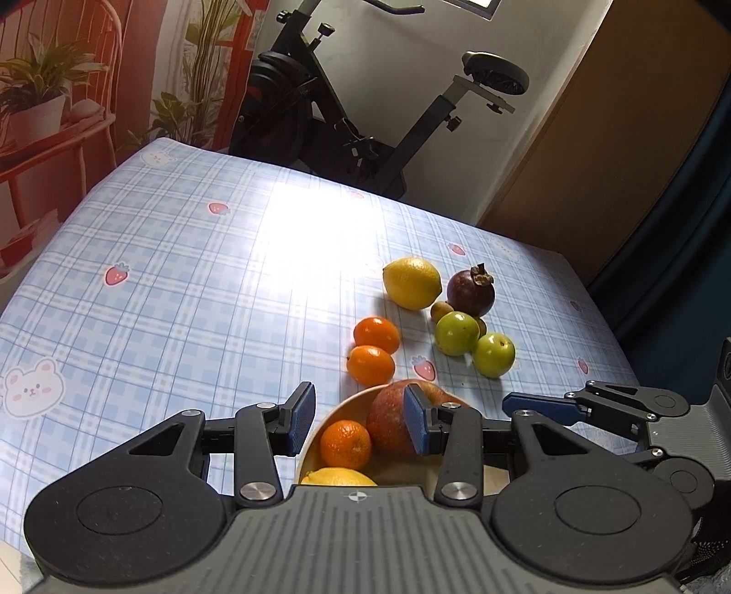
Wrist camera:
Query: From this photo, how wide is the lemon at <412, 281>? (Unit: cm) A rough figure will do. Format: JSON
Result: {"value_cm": 6}
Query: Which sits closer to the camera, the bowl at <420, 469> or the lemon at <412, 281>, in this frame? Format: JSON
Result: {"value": "bowl"}
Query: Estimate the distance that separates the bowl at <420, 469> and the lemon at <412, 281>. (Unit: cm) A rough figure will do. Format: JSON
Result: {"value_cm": 18}
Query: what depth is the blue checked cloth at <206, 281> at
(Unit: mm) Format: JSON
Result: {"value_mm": 306}
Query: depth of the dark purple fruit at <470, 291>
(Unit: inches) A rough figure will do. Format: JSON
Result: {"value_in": 15}
